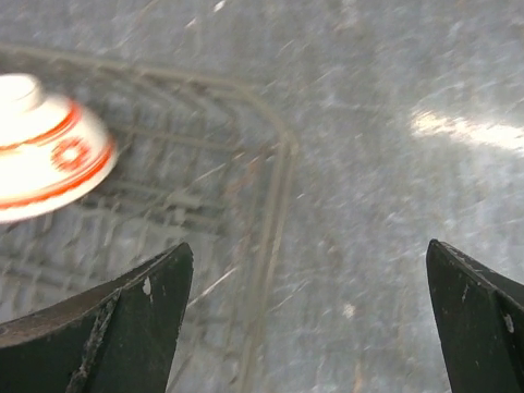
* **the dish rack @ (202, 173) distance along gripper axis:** 15 cm
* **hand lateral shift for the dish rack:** left: 9 cm
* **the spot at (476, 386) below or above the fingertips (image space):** below
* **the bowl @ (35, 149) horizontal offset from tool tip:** left: 17 cm
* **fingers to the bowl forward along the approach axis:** 11 cm
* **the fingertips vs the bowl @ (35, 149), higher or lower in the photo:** lower
